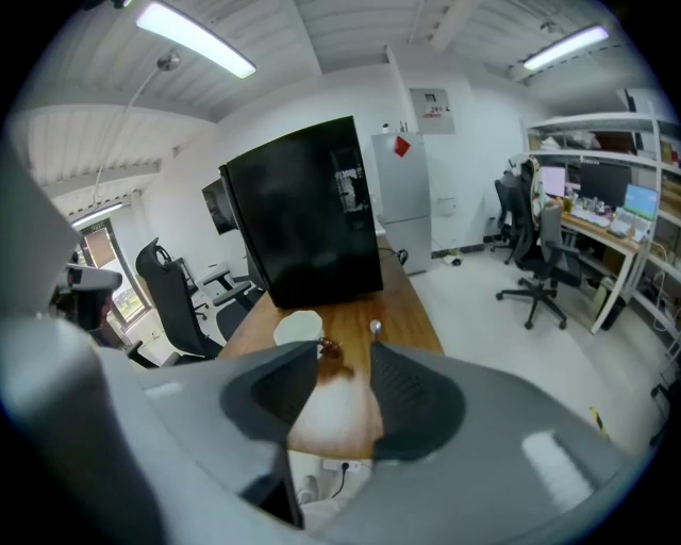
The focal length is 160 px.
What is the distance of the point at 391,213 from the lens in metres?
1.496

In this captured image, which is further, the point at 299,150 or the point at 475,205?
the point at 475,205

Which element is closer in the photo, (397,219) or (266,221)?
(266,221)

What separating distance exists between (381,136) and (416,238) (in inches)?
42.18

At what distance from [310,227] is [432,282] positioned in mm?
1641

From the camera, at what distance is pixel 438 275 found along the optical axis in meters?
1.683

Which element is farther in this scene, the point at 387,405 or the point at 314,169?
the point at 314,169

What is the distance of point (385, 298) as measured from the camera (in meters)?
0.471

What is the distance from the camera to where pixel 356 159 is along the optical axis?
318 millimetres

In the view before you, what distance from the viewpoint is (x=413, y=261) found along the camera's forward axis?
175.8 cm

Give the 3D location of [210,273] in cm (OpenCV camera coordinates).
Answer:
(-233.5, 13.1, 237.3)

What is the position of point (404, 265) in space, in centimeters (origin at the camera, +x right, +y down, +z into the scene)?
(73.3, -0.2, 178.1)

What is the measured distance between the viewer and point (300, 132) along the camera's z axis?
0.963ft

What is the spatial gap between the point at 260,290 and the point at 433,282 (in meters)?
1.742

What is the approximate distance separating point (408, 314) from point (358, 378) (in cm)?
20.5

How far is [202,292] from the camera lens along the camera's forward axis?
2.395 metres

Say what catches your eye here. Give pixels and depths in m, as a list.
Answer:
- cup (299,327): 0.349 m
- spoon (375,329): 0.362 m

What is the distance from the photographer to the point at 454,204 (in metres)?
1.688
